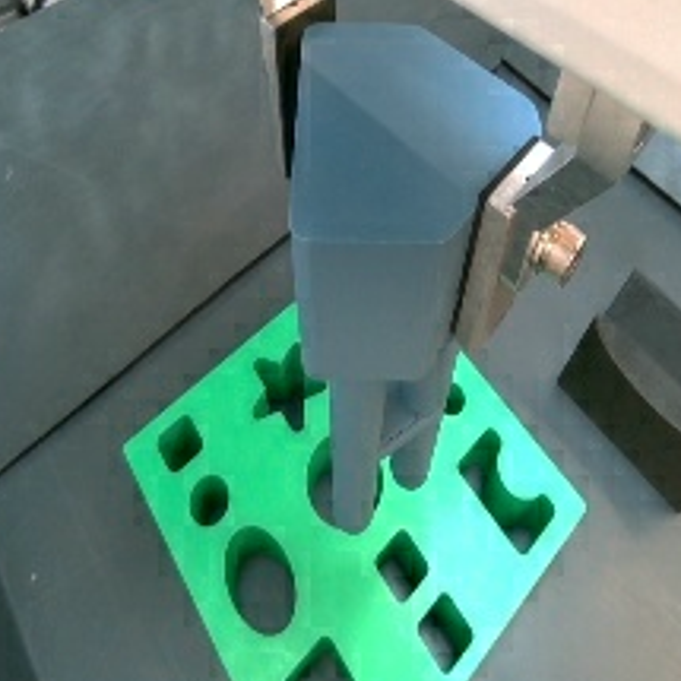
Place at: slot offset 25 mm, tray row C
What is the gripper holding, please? A blue-grey piece with two prongs
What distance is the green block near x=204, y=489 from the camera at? 34.6 cm
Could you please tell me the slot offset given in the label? 25 mm
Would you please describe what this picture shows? A gripper holds a blue-grey piece with two long prongs over a green board with variously shaped holes, and a dark block with a curved side sits off to the right.
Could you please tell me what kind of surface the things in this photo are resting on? They are resting on a flat, dark grey surface.
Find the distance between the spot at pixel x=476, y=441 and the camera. 35.5 cm
